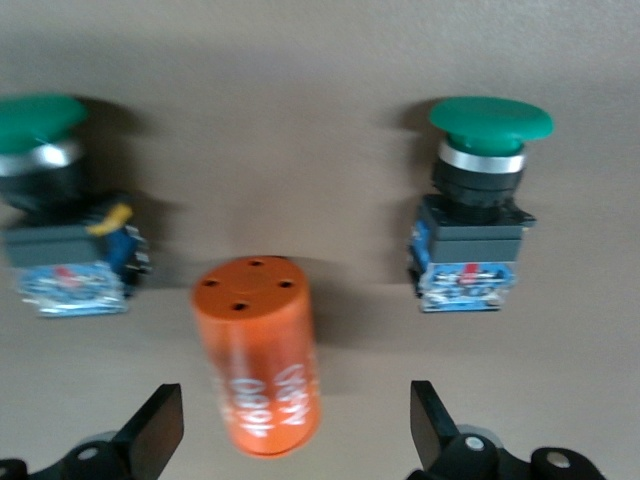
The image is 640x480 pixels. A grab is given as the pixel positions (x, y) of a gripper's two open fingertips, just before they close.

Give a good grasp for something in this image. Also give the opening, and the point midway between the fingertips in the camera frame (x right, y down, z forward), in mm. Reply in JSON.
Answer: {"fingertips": [[390, 207], [547, 200]], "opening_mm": 63, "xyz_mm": [58, -16, 152]}

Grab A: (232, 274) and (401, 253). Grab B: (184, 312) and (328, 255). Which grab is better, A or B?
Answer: B

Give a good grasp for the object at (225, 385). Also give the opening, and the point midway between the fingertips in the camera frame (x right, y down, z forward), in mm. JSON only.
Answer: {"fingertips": [[200, 349], [338, 339]], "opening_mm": 64, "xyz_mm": [-25, 46, 178]}

